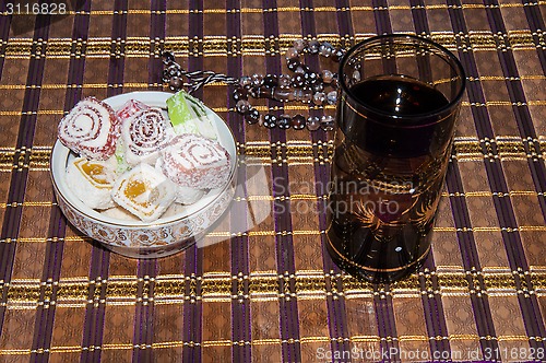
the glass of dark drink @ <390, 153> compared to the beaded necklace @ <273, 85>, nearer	glass of dark drink
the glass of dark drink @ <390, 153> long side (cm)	14.3
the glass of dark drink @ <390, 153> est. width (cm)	6.5
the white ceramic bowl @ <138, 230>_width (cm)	10.3
